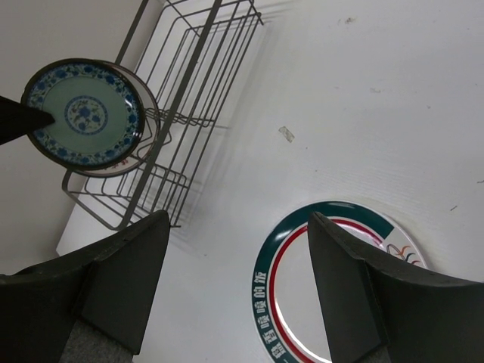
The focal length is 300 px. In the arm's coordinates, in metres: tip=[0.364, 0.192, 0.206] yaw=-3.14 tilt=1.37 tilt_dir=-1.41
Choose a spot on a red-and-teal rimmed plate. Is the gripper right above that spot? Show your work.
Red-and-teal rimmed plate: at (286, 309)
Where the gripper would land: (362, 266)
Error right in the picture ≈ -0.084 m
Error up in the picture ≈ -0.037 m
Picture right, in the arm's axes = (cos(yaw), sin(yaw)) = (cos(-3.14), sin(-3.14)) = (-1.000, -0.002)
Picture up, in the arm's axes = (-sin(yaw), cos(yaw)) = (0.002, -1.000)
Move = error right · picture right + error up · picture up = -0.084 · (-1.000, -0.002) + (-0.037) · (0.002, -1.000) = (0.084, 0.037) m
New position = tip + move = (0.364, 0.192) + (0.084, 0.037) = (0.448, 0.229) m
Distance to move = √(0.084² + 0.037²) = 0.092 m
Lined up (within 0.02 m)? 0.092 ≥ 0.02, so no
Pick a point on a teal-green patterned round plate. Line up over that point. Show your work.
Teal-green patterned round plate: at (94, 105)
Where the gripper would land: (362, 266)
Error right in the picture ≈ -0.275 m
Error up in the picture ≈ 0.218 m
Picture right, in the arm's axes = (cos(yaw), sin(yaw)) = (cos(-3.14), sin(-3.14)) = (-1.000, -0.002)
Picture up, in the arm's axes = (-sin(yaw), cos(yaw)) = (0.002, -1.000)
Move = error right · picture right + error up · picture up = -0.275 · (-1.000, -0.002) + 0.218 · (0.002, -1.000) = (0.275, -0.217) m
New position = tip + move = (0.364, 0.192) + (0.275, -0.217) = (0.639, -0.025) m
Distance to move = √(0.275² + (-0.217)²) = 0.350 m
Lined up to begin with (within 0.02 m)? 0.350 ≥ 0.02, so no
